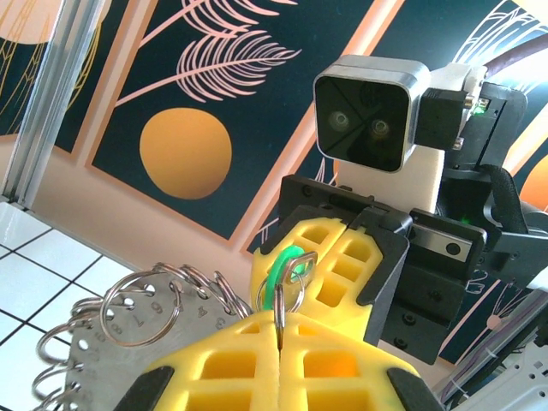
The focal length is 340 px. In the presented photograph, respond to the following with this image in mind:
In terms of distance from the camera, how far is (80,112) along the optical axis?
627mm

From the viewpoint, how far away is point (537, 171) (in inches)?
24.39

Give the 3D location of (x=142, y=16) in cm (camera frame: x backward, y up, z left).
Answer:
(-56.8, 32.3, 22.0)

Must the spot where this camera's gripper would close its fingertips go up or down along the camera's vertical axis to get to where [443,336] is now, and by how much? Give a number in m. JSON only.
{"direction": "down", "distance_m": 0.026}

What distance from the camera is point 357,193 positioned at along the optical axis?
0.18 meters

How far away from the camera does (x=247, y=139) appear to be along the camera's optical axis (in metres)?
0.63

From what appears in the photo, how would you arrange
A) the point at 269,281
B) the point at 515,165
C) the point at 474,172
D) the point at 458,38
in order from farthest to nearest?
the point at 515,165
the point at 458,38
the point at 474,172
the point at 269,281

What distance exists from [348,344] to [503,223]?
200 millimetres

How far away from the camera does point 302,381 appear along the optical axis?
0.197ft

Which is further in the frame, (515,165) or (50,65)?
(515,165)

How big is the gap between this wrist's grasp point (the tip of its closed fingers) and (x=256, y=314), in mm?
11

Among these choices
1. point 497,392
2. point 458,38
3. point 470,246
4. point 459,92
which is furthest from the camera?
point 458,38

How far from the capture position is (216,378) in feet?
0.24

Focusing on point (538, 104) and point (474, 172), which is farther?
point (538, 104)

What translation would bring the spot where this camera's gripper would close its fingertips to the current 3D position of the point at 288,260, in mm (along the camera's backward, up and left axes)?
(-18, 17, -4)

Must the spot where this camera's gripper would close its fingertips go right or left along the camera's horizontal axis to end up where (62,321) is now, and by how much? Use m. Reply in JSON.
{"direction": "left", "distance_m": 0.297}

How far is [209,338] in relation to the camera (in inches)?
2.98

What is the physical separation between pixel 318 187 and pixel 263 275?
0.214 ft

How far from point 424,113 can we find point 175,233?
62.8 centimetres

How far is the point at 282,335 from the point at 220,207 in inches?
24.06

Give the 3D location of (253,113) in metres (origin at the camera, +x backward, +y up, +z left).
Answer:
(-0.613, 0.170, 0.033)

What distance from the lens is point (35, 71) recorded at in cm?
56.3

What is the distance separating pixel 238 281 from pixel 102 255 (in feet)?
0.90

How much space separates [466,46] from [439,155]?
0.54 meters

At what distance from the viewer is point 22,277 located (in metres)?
0.50

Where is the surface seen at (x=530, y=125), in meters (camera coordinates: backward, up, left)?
(-0.593, 0.145, -0.456)

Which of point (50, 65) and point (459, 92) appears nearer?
point (459, 92)
